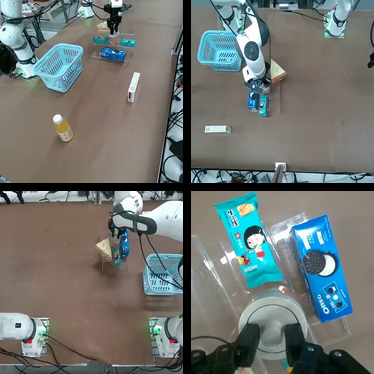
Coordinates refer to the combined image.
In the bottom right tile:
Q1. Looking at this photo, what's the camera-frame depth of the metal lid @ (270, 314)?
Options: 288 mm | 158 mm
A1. 158 mm

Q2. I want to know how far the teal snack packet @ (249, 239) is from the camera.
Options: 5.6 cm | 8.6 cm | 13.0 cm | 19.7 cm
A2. 19.7 cm

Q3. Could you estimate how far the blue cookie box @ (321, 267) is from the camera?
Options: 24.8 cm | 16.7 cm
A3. 24.8 cm

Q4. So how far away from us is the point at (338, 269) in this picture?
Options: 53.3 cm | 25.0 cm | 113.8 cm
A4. 25.0 cm

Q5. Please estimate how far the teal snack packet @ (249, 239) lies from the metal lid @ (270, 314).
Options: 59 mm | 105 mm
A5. 105 mm

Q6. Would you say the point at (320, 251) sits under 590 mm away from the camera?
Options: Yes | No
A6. Yes

